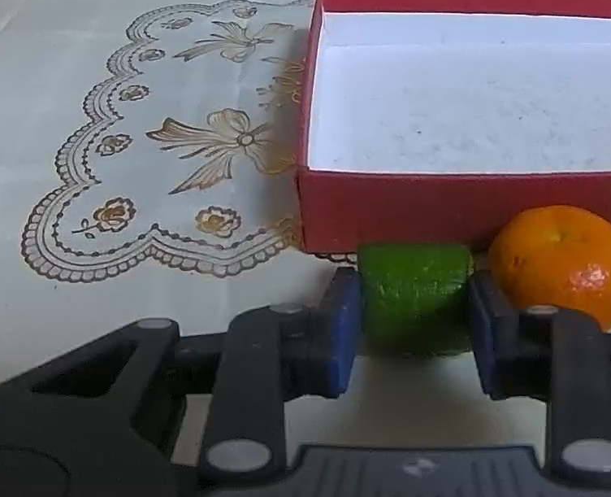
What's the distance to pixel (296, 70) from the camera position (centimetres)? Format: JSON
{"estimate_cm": 32.4}
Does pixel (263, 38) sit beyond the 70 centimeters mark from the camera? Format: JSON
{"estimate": false}
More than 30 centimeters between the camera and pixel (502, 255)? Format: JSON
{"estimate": false}
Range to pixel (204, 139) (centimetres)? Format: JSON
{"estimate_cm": 27.6}
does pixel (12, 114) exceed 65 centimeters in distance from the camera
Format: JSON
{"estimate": false}
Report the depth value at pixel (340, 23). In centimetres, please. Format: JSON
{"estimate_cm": 33.3}
